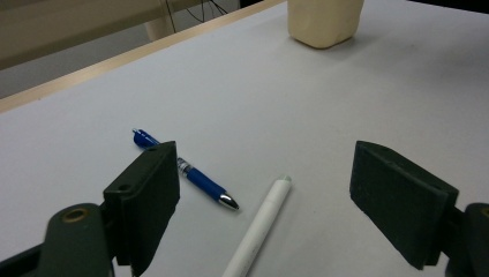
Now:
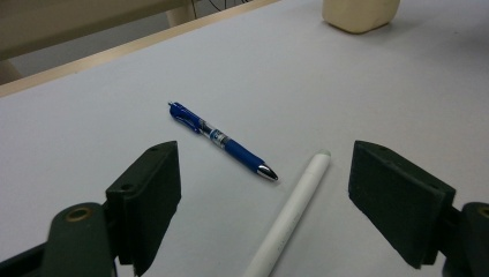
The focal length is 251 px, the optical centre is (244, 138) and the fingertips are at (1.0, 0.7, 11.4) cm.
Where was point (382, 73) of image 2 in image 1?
[344, 89]
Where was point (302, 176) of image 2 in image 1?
[263, 204]
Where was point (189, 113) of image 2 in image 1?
[153, 141]
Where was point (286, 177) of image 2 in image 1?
[247, 205]
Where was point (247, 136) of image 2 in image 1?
[210, 164]
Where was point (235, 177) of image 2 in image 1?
[198, 207]
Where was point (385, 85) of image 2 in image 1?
[347, 102]
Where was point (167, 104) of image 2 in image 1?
[132, 131]
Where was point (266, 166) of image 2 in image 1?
[228, 196]
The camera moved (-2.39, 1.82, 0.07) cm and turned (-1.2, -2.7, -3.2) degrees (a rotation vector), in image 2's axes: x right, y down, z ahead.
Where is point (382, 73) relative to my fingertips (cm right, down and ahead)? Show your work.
In image 1: (344, 89)
Lens distortion: small
Without the rotation = (344, 89) rotated by (1.2, 2.7, 3.2) degrees = (361, 89)
Disparity in x = 361 − 382 = -21 px
Pixels from centre = 361 − 244 = 117 px
Depth = (focal length × move right − pixels from centre × move ahead) ÷ disparity = (251 × (-2.39) − 117 × 0.07) ÷ (-21) = (-599.89 − 8.19) ÷ (-21) = -608.08 ÷ (-21) = 29.0 cm
Right of the camera ≈ 16.1 cm
Down from the camera ≈ -7.6 cm
Offset = (right, down, depth) − fingertips = (16.1, -7.6, 29.0) − (1.0, 0.7, 11.4) = (15.1, -8.3, 17.6) cm
Between the fingers? no
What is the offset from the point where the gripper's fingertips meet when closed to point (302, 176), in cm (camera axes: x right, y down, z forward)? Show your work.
In image 1: (263, 204)
Lens distortion: small
Without the rotation = (263, 204) rotated by (1.2, 2.7, 3.2) degrees = (271, 200)
Disparity in x = 271 − 302 = -31 px
Pixels from centre = 271 − 244 = 27 px
Depth = (focal length × move right − pixels from centre × move ahead) ÷ disparity = (251 × (-2.39) − 27 × 0.07) ÷ (-31) = (-599.89 − 1.89) ÷ (-31) = -601.78 ÷ (-31) = 19.4 cm
Right of the camera = (x − centre x) × depth ÷ focal length = (302 − 244) × 19.4 ÷ 251 = 4.5 cm
Down from the camera = (y − centre y) × depth ÷ focal length = (176 − 138) × 19.4 ÷ 251 = 2.9 cm
Offset = (right, down, depth) − fingertips = (4.5, 2.9, 19.4) − (1.0, 0.7, 11.4) = (3.5, 2.2, 8.0) cm
Between the fingers? no
